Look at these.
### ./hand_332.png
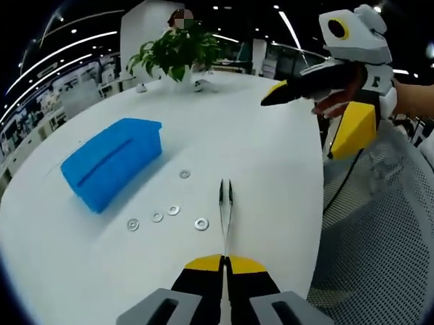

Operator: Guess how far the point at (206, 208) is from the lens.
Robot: Estimated at 179 mm.
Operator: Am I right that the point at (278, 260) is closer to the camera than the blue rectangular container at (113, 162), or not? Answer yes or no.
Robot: yes
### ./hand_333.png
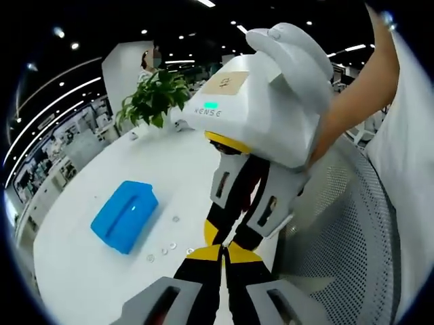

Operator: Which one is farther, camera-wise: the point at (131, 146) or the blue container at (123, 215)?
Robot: The point at (131, 146) is further away.
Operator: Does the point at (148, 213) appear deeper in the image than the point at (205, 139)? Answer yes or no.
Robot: no
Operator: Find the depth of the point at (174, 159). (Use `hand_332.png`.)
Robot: 250 mm, roughly.
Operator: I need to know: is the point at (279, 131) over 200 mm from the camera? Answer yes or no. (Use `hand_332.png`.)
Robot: yes
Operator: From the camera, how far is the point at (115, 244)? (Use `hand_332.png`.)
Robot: I'd estimate 131 mm.
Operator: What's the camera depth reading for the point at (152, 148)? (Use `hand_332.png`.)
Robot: 238 mm.
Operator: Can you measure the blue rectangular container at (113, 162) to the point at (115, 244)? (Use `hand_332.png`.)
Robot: Looks like 102 mm.
